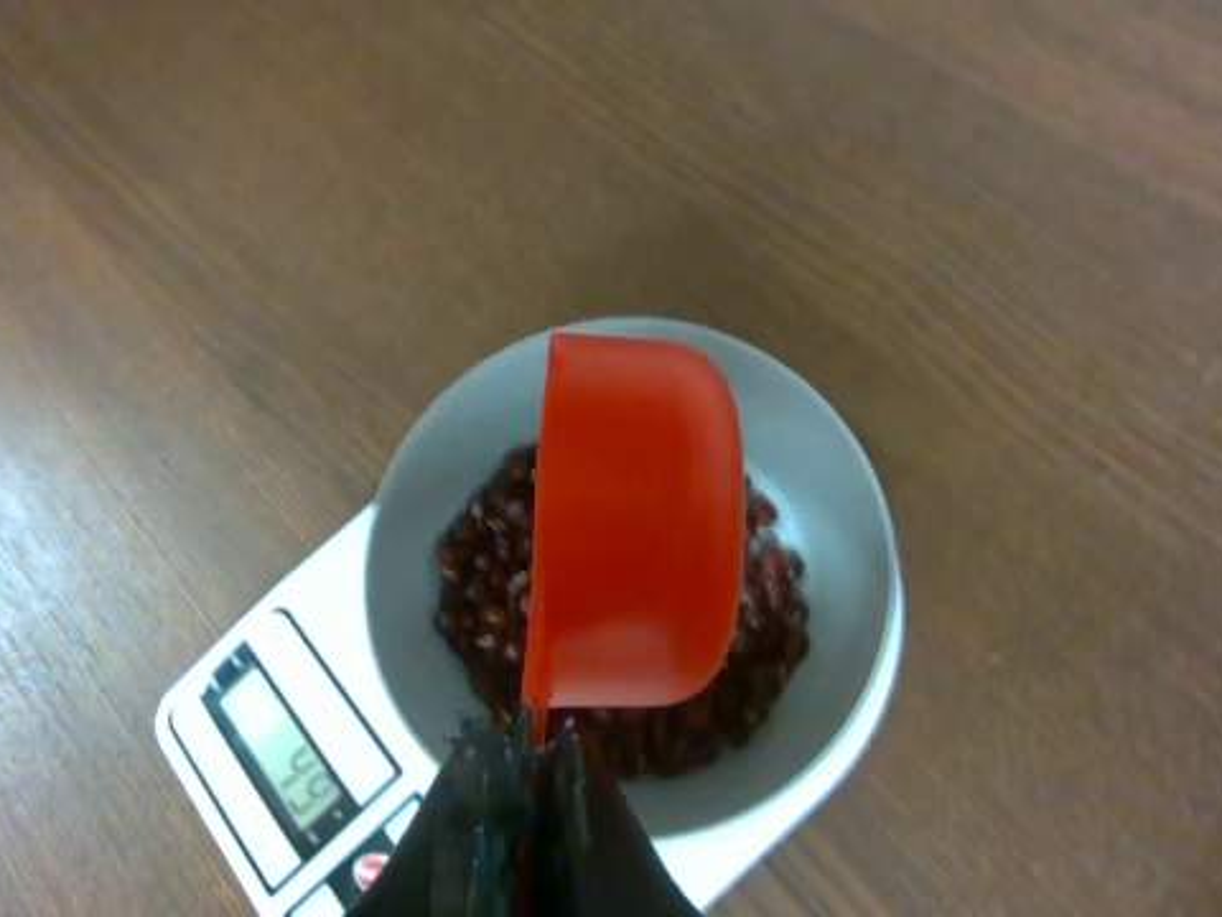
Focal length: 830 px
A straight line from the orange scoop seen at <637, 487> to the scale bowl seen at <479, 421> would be 11.9 cm long.
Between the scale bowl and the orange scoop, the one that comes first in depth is the orange scoop.
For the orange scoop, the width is 2.8 cm.
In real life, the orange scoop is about 5.1 cm long.
